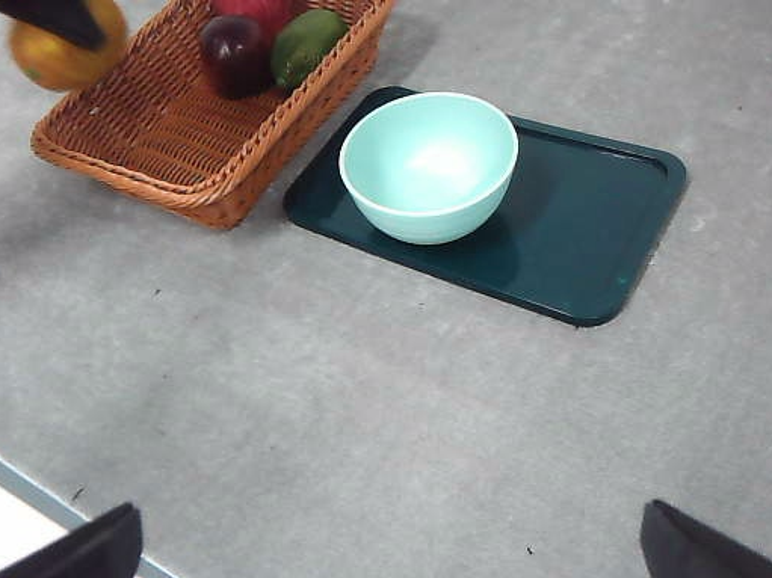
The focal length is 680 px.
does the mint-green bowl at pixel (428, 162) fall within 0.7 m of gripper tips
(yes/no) yes
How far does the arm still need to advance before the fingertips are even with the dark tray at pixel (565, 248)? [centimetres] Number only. 35.9
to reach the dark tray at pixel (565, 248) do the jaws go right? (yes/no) yes
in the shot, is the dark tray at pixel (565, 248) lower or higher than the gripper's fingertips higher
